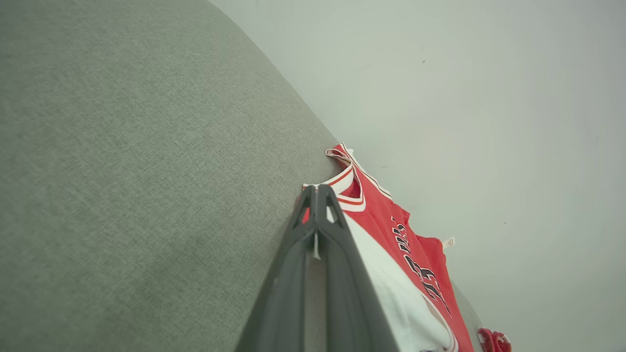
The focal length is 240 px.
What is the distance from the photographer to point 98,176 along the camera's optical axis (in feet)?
0.436

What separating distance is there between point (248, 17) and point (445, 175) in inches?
27.59

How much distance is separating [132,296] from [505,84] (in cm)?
77.0

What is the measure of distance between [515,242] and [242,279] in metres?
0.943

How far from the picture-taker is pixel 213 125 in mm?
213

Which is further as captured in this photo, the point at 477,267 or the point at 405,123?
the point at 477,267

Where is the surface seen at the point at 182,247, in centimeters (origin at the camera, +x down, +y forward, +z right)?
(4.9, 14.9, -8.1)

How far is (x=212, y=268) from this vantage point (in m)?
0.157

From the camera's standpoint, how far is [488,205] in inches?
28.31

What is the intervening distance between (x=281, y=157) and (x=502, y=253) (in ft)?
2.993

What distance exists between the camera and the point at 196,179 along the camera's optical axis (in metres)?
0.176

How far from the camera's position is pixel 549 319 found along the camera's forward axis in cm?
87.9

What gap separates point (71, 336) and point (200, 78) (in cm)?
21.0

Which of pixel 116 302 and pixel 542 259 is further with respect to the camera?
pixel 542 259

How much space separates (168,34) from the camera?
0.233 m

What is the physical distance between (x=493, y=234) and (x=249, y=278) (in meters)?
0.880

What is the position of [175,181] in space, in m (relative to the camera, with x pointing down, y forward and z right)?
(0.009, 0.164, -0.093)

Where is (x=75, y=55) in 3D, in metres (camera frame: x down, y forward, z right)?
(-0.076, 0.153, -0.158)

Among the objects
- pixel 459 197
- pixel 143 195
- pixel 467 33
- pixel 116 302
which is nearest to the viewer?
pixel 116 302

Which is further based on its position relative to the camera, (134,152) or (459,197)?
(459,197)

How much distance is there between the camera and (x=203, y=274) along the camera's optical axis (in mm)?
152

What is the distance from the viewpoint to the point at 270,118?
0.959 ft

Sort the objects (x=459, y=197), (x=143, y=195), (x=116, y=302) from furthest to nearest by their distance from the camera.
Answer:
(x=459, y=197)
(x=143, y=195)
(x=116, y=302)
